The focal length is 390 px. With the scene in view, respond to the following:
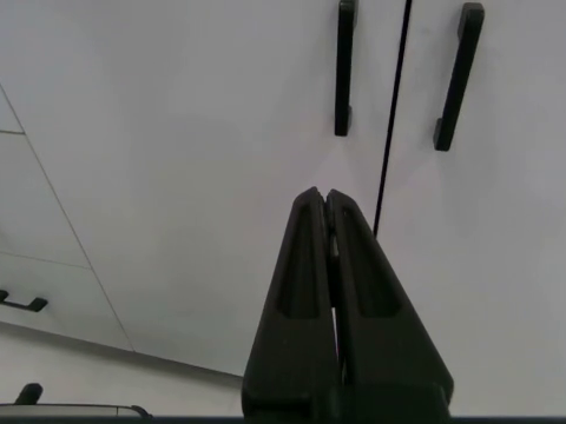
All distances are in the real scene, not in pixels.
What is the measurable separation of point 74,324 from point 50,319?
56mm

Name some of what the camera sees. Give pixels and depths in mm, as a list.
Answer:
- cabinet doors (217, 140): 355 mm

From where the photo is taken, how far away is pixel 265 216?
392mm

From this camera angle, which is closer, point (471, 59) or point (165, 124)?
point (471, 59)

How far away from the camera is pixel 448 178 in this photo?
0.31 meters

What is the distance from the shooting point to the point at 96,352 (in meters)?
0.77

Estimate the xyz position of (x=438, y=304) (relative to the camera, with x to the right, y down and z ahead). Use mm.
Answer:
(162, 97, 397)

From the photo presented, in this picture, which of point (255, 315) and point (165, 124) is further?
point (255, 315)

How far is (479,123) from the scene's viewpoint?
27.9cm

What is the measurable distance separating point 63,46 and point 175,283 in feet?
0.97

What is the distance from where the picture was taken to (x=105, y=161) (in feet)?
1.36

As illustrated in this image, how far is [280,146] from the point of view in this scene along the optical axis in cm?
33.9

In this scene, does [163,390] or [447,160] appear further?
[163,390]

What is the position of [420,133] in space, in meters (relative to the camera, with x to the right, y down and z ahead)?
(0.106, -0.060, 0.296)

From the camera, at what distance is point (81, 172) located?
0.44 meters

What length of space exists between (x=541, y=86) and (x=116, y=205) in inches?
16.62

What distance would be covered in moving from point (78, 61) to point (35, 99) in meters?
0.08

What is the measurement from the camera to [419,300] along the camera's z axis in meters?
0.40
